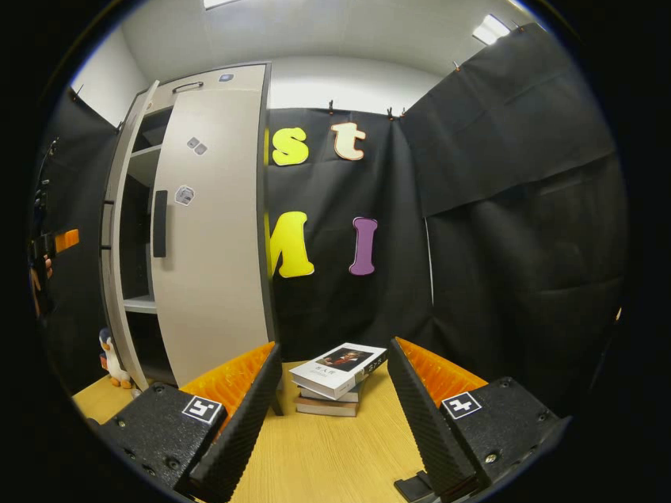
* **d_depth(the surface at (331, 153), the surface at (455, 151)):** 18 centimeters.
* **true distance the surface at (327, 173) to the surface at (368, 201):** 24 centimeters.
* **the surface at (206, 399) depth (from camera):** 6 centimeters.
